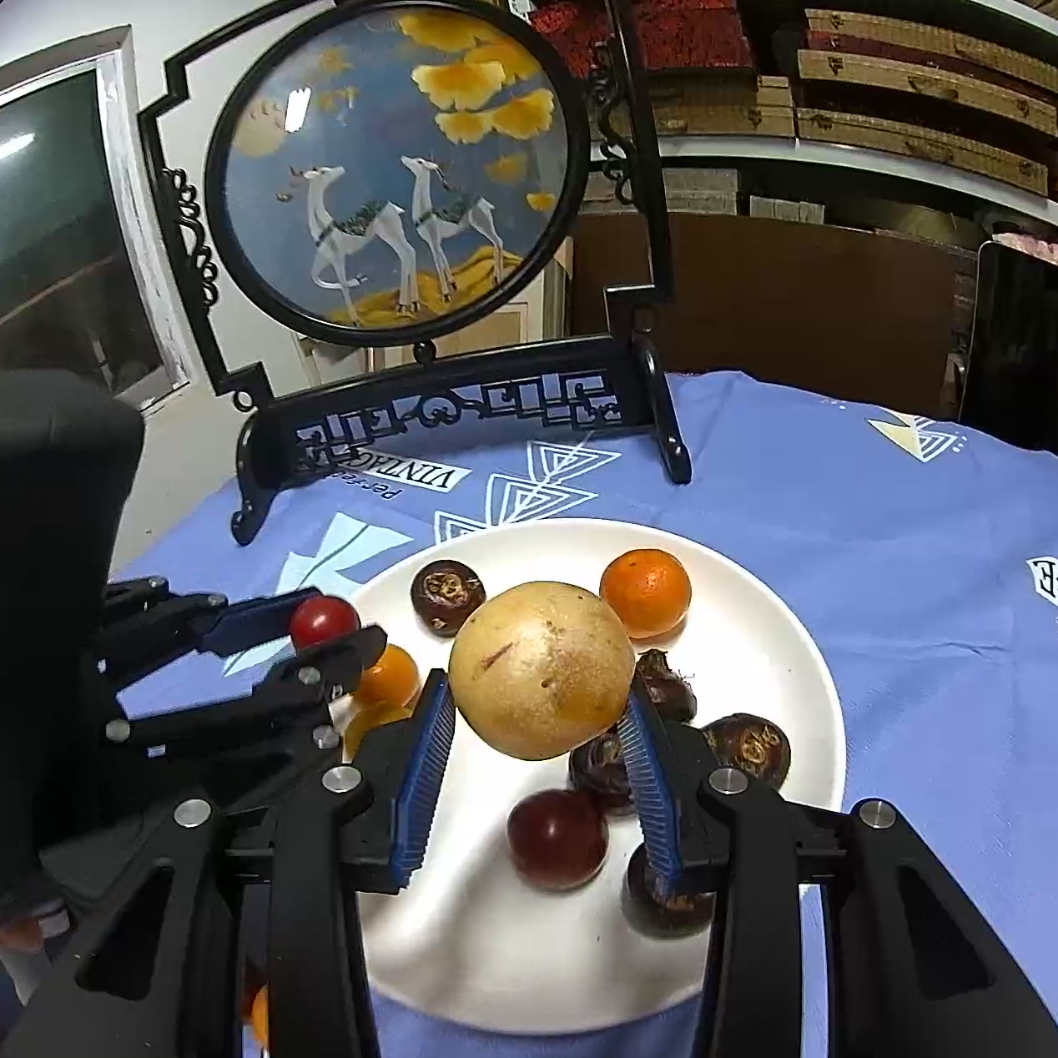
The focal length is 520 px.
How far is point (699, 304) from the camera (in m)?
0.94
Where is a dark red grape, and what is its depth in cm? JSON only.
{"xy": [556, 838], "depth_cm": 15.4}
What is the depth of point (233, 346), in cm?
109.4
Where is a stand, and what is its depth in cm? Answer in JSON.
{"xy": [400, 177], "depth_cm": 29.2}
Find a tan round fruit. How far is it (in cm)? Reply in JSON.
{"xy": [541, 683], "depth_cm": 9.7}
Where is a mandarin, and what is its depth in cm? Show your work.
Position in the image: (644, 591)
Edge pixels: (623, 554), (677, 631)
Size in the image = sqrt((677 - 623)^2 + (631 - 554)^2) = 94 px
Physical size: about 4.6 cm
Distance from the camera = focal length * physical size / size in the image = 520 * 4.6 / 94 = 25.4 cm
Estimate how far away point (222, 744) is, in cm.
10.5
